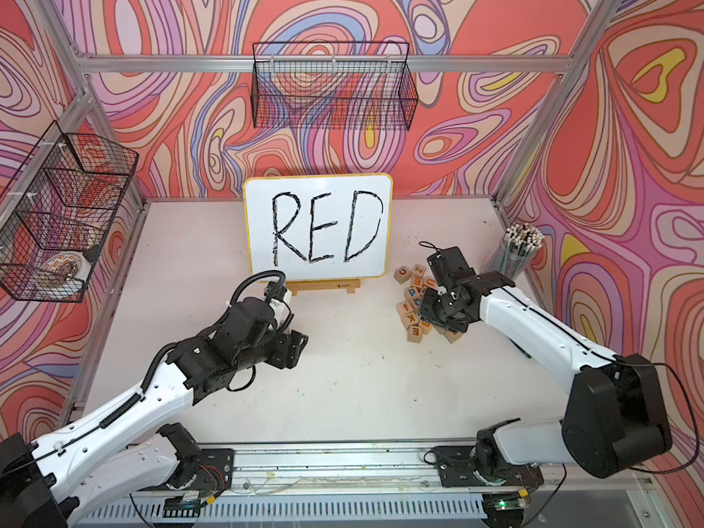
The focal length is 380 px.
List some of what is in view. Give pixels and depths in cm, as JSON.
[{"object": "tape roll in basket", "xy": [76, 264], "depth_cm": 73.7}, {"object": "whiteboard with RED", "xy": [299, 228], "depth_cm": 91.4}]
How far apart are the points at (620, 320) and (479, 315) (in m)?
0.418
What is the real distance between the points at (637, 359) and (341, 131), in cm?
83.2
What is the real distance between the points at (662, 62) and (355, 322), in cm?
80.3
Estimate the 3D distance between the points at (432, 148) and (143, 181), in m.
0.906
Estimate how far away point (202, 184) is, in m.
1.220
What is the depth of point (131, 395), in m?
0.487
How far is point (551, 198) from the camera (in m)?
1.008
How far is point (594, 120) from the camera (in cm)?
85.2
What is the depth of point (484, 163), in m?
1.171
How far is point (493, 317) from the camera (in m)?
0.585
